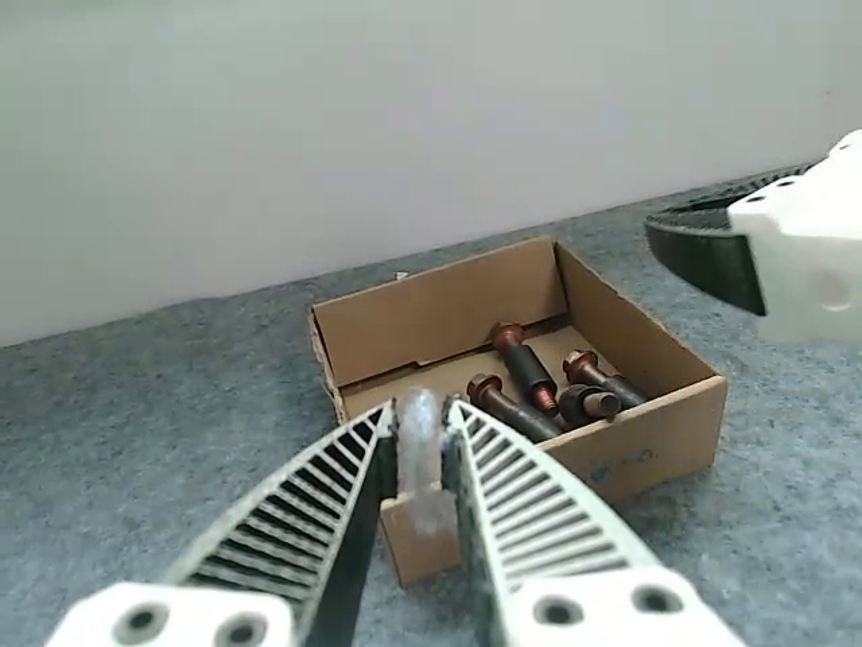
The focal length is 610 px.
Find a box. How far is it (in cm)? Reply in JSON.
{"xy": [393, 337], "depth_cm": 35.3}
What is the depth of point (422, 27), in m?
0.411
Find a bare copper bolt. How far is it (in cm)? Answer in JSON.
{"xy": [531, 376], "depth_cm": 31.9}
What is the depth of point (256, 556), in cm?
8.9
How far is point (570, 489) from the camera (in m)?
0.098
